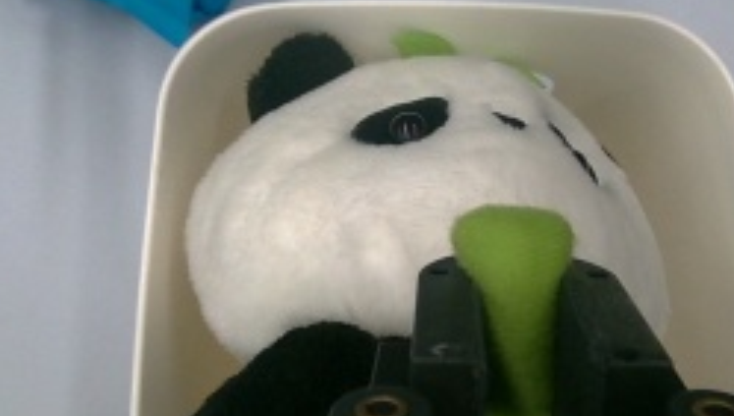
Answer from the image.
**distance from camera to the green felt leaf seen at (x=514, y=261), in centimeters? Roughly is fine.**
It's about 10 centimeters away.

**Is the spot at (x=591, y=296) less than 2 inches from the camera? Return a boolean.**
False

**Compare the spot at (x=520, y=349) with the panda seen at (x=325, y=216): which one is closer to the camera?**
That would be the spot at (x=520, y=349).

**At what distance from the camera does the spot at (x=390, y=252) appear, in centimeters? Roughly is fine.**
It's 13 centimeters away.

